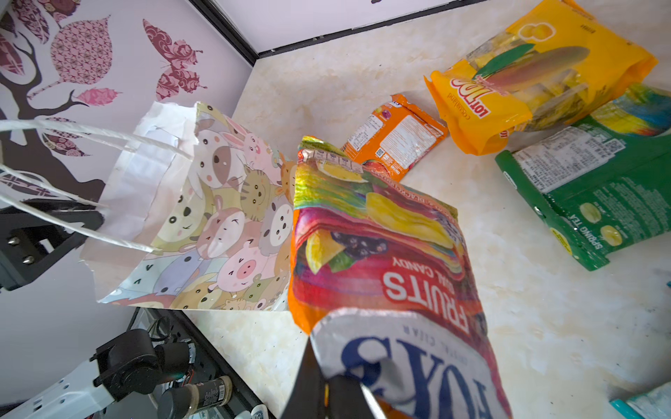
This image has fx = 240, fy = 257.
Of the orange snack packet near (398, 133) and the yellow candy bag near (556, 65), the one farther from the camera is the orange snack packet.
